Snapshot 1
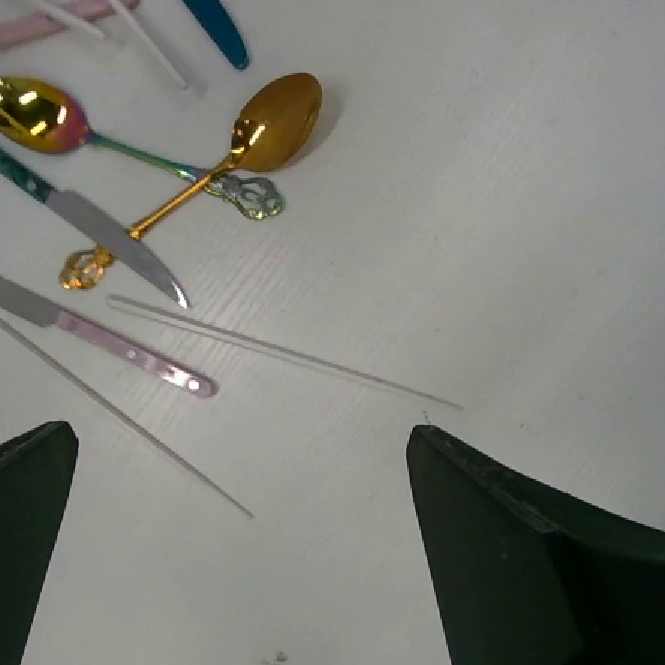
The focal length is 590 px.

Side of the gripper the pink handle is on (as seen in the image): left
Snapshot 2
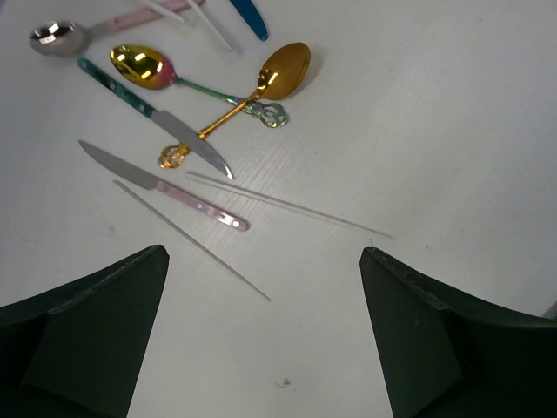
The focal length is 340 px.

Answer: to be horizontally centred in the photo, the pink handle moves right.
